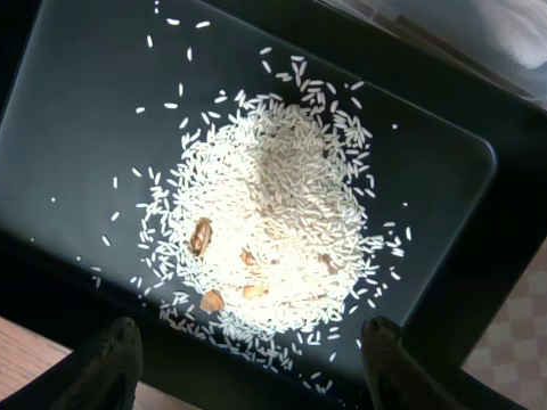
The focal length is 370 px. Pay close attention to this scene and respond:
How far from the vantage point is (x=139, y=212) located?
0.653ft

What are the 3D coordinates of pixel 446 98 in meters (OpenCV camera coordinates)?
(0.081, -0.050, 0.179)

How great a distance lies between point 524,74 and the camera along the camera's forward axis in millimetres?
185

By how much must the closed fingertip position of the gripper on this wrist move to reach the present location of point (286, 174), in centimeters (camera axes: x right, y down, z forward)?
(1.4, -5.0, 9.9)

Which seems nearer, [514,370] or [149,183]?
[149,183]

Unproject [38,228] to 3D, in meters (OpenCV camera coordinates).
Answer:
(-0.134, 0.013, 0.201)

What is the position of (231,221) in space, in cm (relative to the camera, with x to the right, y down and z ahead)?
(-2.3, 0.9, 19.7)

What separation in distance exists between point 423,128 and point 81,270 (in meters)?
0.202

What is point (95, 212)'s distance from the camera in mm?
199

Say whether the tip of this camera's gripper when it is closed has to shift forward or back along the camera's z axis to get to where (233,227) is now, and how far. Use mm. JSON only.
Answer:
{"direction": "forward", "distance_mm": 103}

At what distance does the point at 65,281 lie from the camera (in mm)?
204

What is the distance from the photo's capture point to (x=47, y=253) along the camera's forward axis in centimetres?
20.3

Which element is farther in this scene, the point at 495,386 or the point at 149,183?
the point at 495,386

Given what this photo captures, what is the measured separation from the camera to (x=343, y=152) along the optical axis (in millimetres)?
195

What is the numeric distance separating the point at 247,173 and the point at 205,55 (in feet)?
0.210

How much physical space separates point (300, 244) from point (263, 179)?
0.039 metres

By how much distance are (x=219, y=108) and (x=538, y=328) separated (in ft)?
0.697

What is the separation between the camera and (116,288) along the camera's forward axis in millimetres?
207

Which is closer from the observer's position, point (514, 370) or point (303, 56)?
point (303, 56)

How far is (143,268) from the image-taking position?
0.672 feet

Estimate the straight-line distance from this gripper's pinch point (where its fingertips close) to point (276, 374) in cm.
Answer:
13.8

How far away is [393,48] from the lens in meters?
0.156

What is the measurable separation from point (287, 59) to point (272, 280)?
0.116m

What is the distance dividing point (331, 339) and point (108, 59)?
0.640ft

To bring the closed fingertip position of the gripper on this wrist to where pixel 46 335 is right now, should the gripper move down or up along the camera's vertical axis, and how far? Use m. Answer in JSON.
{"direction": "down", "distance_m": 0.028}
